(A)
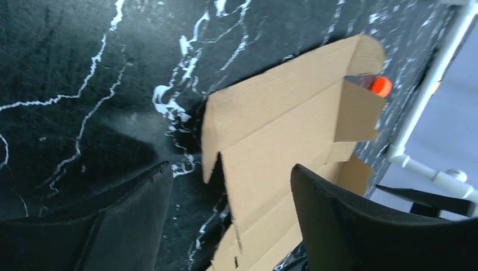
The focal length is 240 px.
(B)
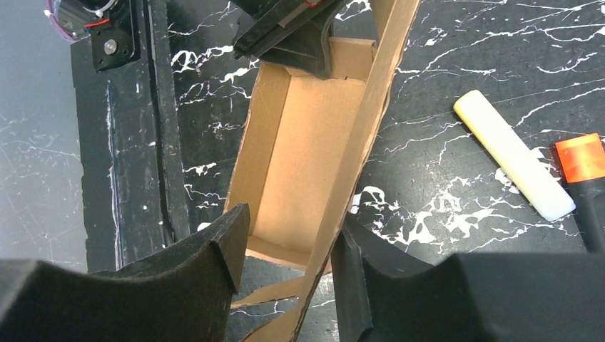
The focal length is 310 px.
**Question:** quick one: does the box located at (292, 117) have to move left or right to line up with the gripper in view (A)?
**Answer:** left

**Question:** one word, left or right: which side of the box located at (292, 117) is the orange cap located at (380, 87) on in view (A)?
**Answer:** right

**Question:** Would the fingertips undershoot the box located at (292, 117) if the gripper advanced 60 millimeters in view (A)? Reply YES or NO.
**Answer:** YES

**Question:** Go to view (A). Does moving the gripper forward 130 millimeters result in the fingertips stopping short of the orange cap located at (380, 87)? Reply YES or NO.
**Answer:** YES

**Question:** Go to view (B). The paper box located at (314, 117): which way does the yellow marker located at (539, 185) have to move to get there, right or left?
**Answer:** left

